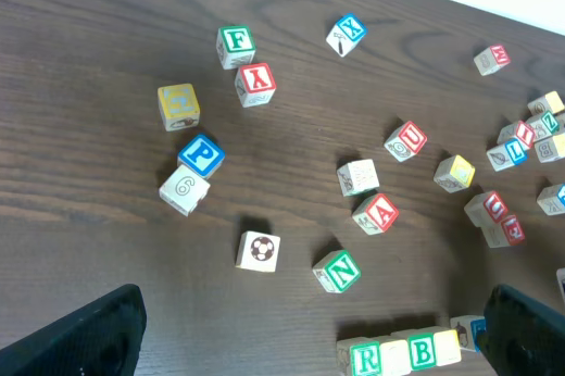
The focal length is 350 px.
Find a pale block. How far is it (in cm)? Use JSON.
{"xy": [260, 245], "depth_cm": 30.5}
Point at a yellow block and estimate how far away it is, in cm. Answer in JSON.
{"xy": [177, 100], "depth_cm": 31.1}
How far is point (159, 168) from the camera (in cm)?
32.0
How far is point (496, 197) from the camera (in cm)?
42.0
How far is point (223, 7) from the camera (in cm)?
38.9
